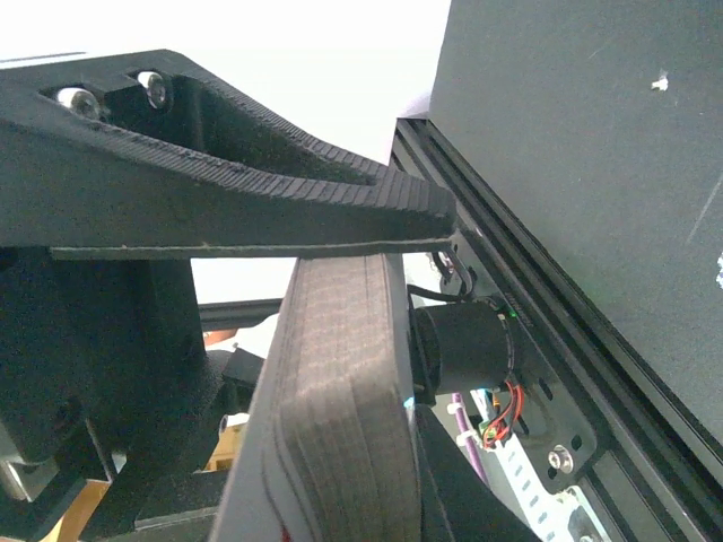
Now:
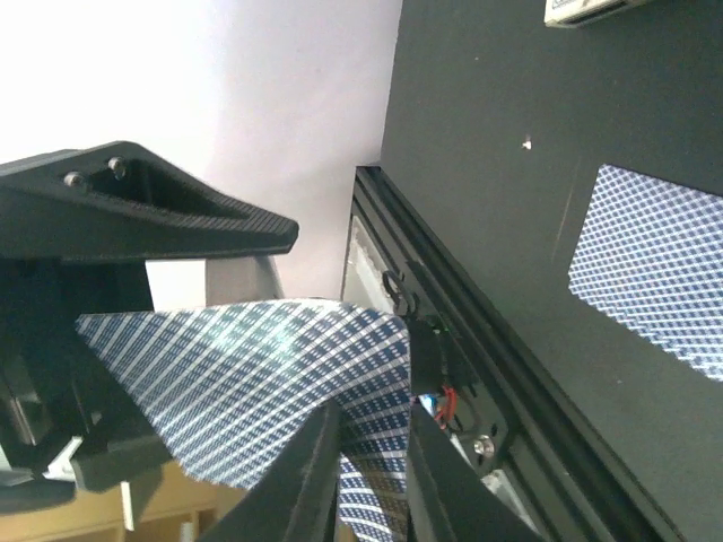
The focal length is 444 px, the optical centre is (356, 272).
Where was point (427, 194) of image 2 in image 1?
[492, 151]
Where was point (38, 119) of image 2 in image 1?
[38, 51]
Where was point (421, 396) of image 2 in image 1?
[473, 391]
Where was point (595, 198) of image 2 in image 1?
out of view
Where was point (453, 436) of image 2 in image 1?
[514, 440]
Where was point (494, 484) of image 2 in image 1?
[568, 504]
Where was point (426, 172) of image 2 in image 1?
[493, 123]
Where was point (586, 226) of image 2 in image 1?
out of view
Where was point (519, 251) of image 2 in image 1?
[630, 226]
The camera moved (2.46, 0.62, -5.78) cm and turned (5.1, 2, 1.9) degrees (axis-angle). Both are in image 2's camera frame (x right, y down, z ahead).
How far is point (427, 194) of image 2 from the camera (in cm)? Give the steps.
Match in image 1: (492, 151)
Lens distortion: small
Corrected for the turn = (492, 151) rotated by (-5.1, -2, -1.9) degrees = (469, 189)
Shift in x = 469 - 427 = 42 px
Pixels from centre = 469 - 356 = 113 px
Depth = (focal length * move right - pixels from centre * move ahead) / shift = (444 * 2.46 - 113 * (-5.78)) / 42 = (1092.24 - (-653.14)) / 42 = 1745.38 / 42 = 41.6 cm
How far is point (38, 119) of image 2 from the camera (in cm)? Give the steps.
Match in image 1: (38, 51)
Lens distortion: small
Corrected for the turn = (38, 51) rotated by (-5.1, -2, -1.9) degrees = (20, 104)
Shift in x = 20 - 38 = -18 px
Pixels from centre = 20 - 356 = -336 px
Depth = (focal length * move right - pixels from centre * move ahead) / shift = (444 * 2.46 - (-336) * (-5.78)) / (-18) = (1092.24 - 1942.08) / (-18) = -849.84 / (-18) = 47.2 cm
